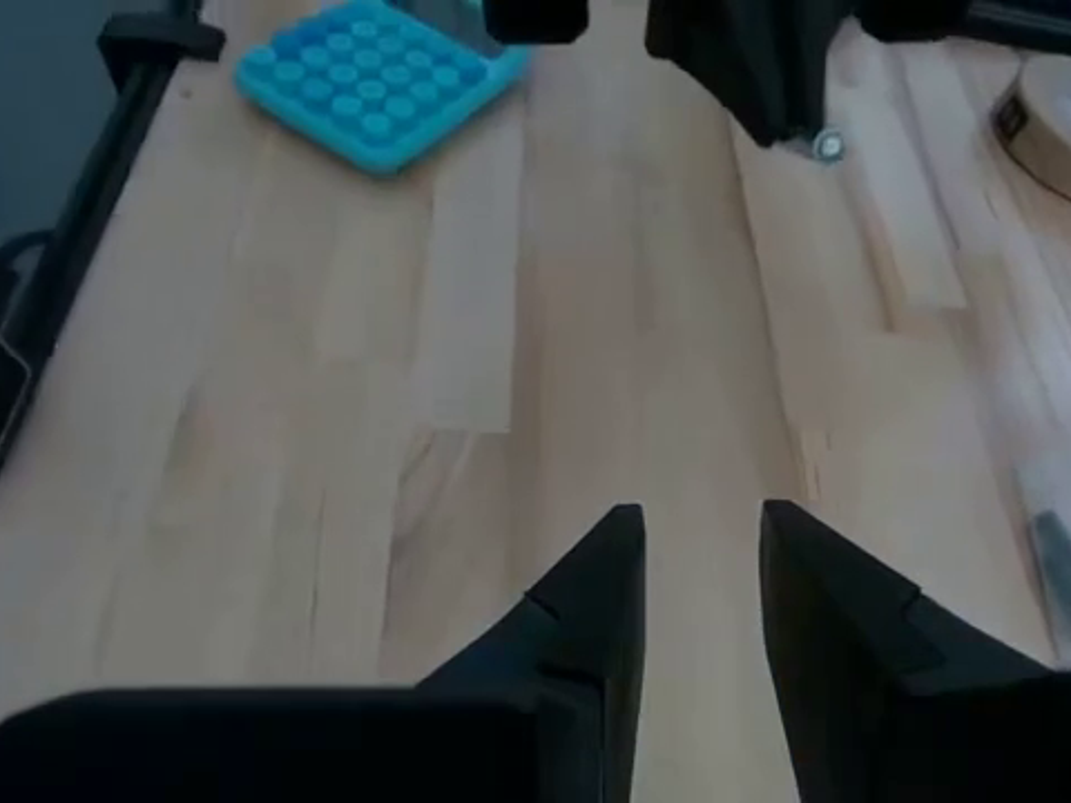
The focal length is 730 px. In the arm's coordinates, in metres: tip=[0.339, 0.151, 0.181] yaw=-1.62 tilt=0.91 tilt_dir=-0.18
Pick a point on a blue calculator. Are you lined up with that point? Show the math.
Blue calculator: at (380, 70)
Going straight down, the gripper lands at: (562, 716)
Gap right in the image ≈ -0.118 m
Gap up in the image ≈ 0.323 m
Image right, in the arm's axes = (cos(yaw), sin(yaw)) = (cos(-1.62), sin(-1.62)) = (-0.049, -0.999)
Image up, in the arm's axes = (-sin(yaw), cos(yaw)) = (0.999, -0.049)
Move = gap right × image right + gap up × image up = -0.118 × (-0.049, -0.999) + 0.323 × (0.999, -0.049) = (0.328, 0.102) m
New position = tip + move = (0.339, 0.151) + (0.328, 0.102) = (0.667, 0.253) m
Distance to move = √(0.328² + 0.102²) = 0.343 m
Lined up (within 0.02 m)? 0.343 ≥ 0.02, so no
